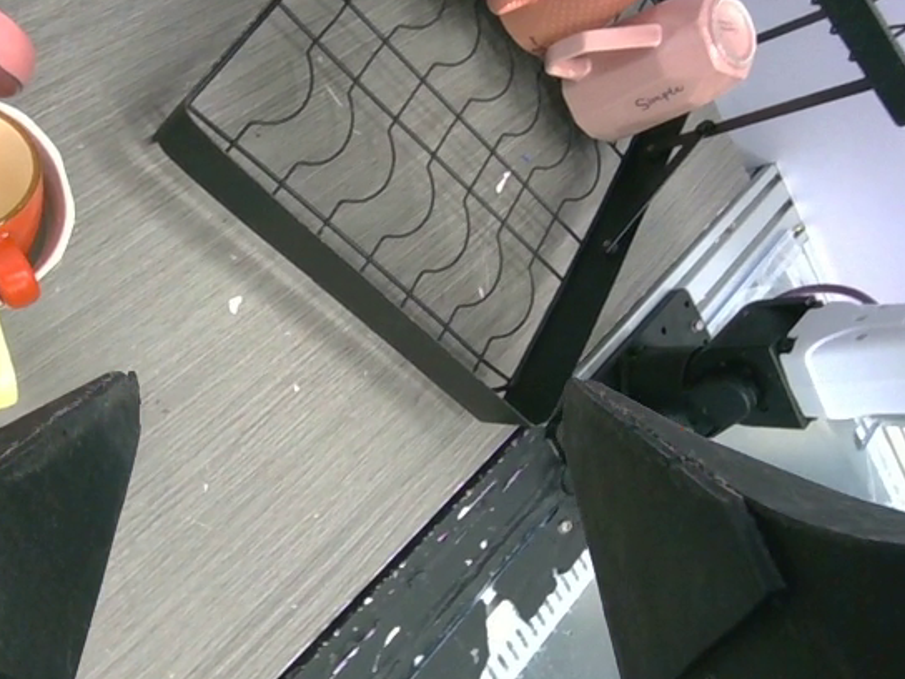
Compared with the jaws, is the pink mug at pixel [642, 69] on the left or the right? right
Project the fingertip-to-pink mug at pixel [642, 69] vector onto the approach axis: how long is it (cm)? 34.7
